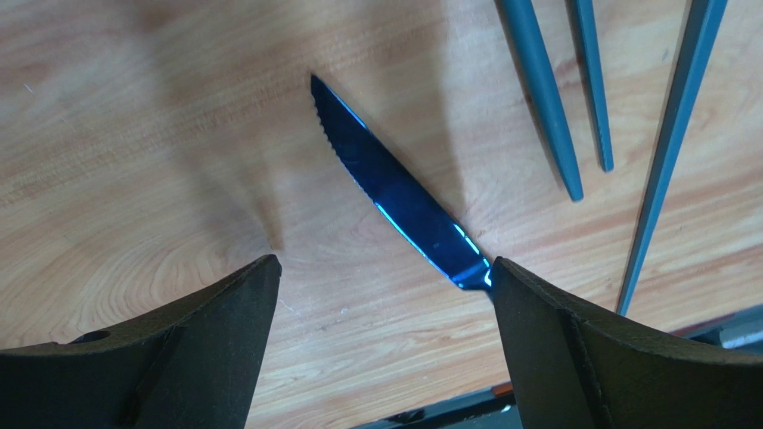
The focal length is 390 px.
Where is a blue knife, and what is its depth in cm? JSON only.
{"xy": [409, 207], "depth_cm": 15.0}
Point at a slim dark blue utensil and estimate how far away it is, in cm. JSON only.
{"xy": [523, 27], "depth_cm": 11.2}
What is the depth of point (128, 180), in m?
0.126
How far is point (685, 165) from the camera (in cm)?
16.0
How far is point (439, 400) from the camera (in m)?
0.263
